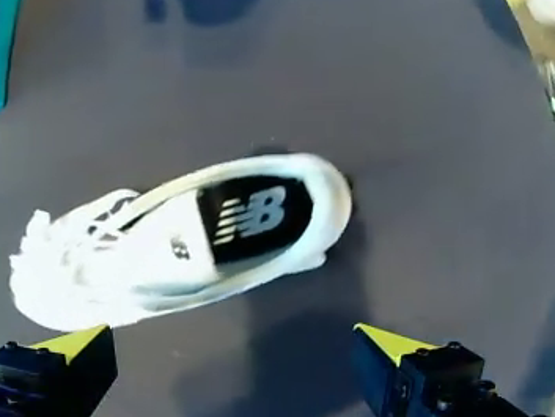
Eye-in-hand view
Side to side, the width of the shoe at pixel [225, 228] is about 7.4 cm.
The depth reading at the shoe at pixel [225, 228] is 24.0 cm.
